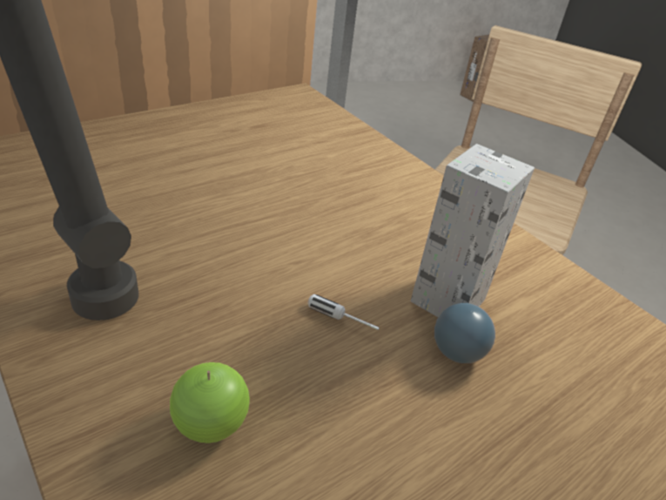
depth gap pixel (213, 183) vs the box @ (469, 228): 10.6 in
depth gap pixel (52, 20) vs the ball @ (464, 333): 10.6 in
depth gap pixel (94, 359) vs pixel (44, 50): 5.4 in
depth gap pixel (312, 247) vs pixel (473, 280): 5.6 in
